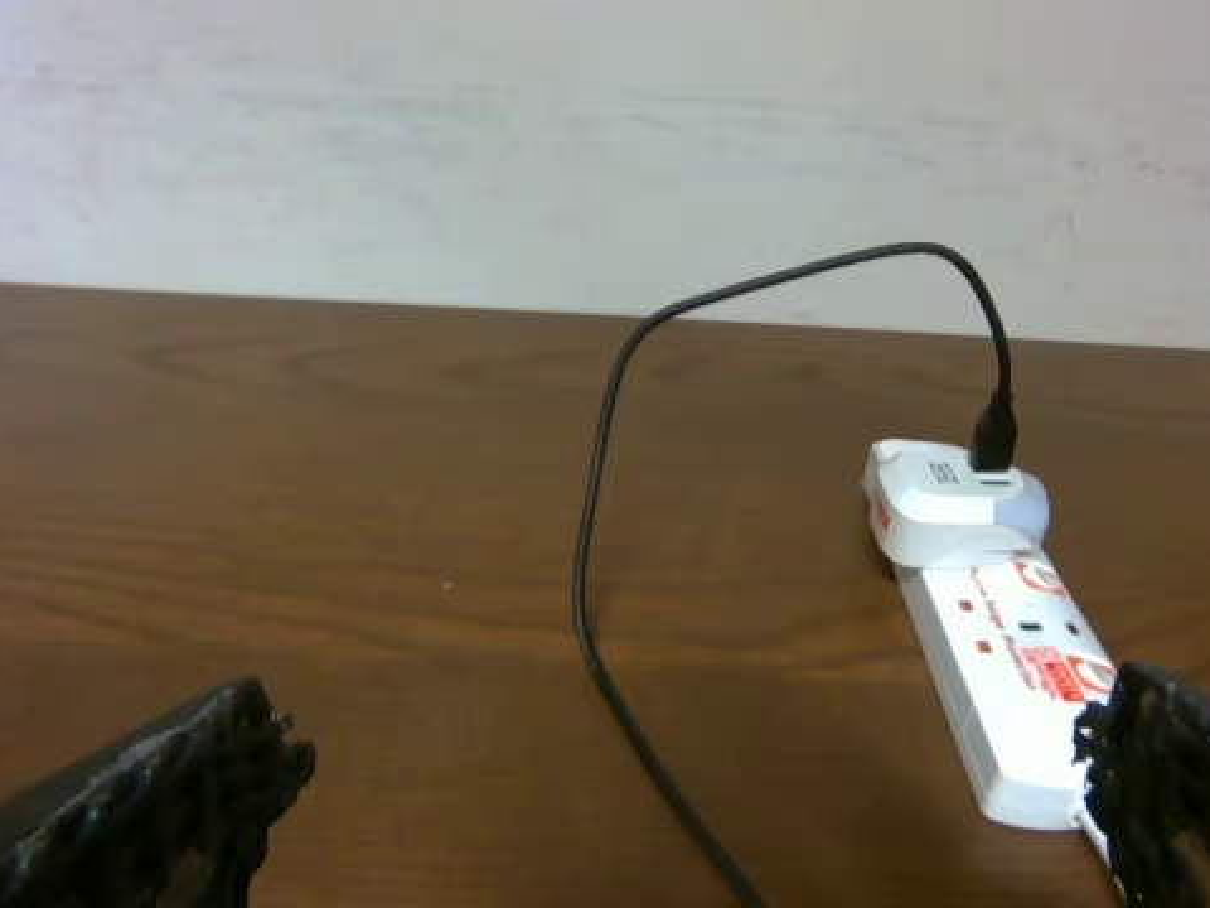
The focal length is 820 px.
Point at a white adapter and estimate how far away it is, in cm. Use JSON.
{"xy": [1019, 664], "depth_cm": 29.5}
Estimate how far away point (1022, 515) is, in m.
0.344
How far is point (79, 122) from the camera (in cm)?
54.4
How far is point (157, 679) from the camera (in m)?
0.298
